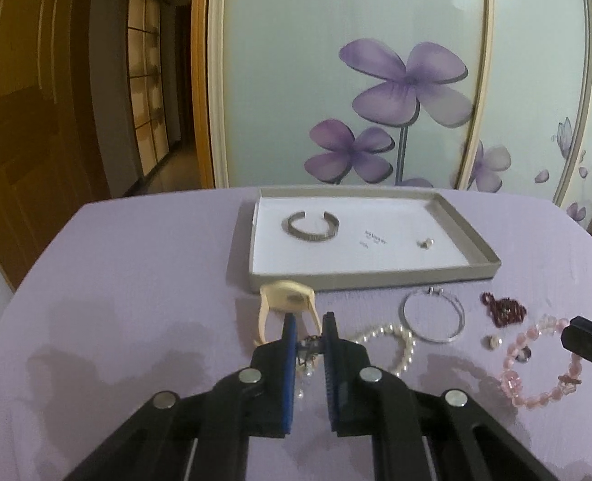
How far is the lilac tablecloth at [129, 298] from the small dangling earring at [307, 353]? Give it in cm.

23.3

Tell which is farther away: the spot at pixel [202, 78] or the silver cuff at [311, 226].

spot at pixel [202, 78]

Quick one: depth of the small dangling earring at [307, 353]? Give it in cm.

11.6

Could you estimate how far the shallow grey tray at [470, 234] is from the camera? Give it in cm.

33.8

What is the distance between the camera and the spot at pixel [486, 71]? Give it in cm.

62.4

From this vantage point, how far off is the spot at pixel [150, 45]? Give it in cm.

214.1

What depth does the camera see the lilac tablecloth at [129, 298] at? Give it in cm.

25.7

